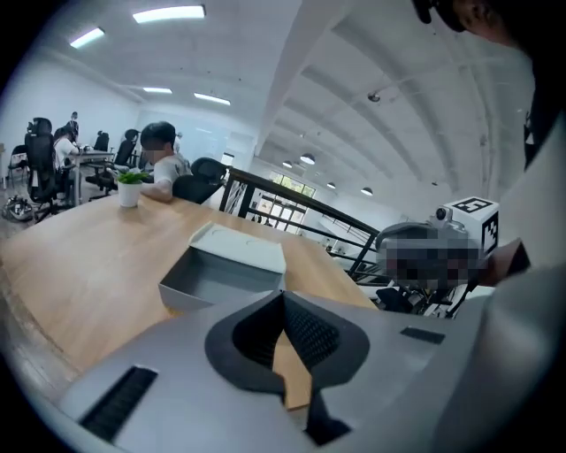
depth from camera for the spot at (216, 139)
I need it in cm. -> 410.3 centimeters
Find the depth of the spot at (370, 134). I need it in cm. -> 334.9 centimeters
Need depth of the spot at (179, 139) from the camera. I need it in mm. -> 3530 millimeters
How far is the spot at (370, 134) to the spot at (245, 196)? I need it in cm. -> 480.2 centimeters
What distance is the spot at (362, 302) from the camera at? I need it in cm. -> 43.7 centimeters
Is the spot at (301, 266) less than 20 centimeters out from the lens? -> No
